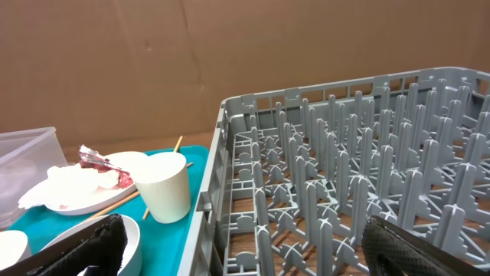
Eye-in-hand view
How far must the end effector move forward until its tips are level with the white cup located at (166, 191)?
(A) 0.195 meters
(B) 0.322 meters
A

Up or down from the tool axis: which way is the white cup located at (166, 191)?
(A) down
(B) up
A

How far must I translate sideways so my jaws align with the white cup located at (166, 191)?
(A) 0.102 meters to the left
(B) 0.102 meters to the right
A

